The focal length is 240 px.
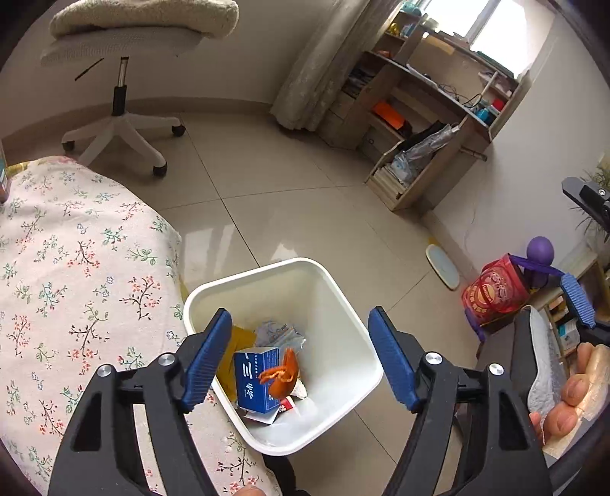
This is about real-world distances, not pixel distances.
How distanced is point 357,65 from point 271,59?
1.800ft

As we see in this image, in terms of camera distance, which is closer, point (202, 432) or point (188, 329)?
point (202, 432)

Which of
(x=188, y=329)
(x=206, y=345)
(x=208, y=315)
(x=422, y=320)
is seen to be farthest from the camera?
(x=422, y=320)

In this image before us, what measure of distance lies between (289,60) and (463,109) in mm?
1015

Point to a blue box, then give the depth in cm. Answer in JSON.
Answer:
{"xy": [249, 381], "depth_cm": 32.6}

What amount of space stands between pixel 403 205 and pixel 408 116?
0.629 meters

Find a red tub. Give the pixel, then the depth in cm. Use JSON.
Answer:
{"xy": [495, 290], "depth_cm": 84.9}

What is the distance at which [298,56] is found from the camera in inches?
42.06

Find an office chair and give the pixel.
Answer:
(122, 76)

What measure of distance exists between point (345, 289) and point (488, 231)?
1.006m

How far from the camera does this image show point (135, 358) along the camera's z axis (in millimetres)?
182

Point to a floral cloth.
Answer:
(76,274)

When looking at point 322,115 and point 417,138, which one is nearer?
point 417,138

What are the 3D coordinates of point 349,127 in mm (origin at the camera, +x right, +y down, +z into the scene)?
(321, -816, 1359)

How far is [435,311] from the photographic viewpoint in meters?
0.878

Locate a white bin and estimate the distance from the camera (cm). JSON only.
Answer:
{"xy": [343, 313], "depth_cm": 34.5}

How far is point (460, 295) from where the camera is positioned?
1.050m

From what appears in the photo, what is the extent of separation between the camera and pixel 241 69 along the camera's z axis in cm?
99.3

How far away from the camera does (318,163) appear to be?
1192mm

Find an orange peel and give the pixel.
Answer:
[284,376]

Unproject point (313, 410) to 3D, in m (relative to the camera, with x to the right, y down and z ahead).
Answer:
(0.021, 0.254, 0.317)

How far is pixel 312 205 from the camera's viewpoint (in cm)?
93.7

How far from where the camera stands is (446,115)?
1.042 meters
